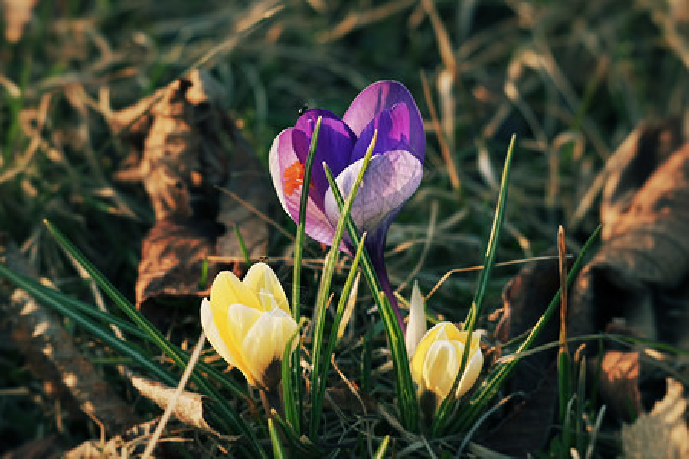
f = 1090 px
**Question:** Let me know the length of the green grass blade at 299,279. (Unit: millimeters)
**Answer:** That's around 82 millimeters.

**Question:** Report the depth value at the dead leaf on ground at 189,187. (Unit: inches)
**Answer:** Close to 14.9 inches.

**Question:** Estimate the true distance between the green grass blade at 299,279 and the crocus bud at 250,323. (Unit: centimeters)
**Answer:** About 2.5 centimeters.

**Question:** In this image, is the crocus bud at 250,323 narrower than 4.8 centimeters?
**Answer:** Yes

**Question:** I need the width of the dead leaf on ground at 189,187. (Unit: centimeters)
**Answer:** Roughly 5.3 centimeters.

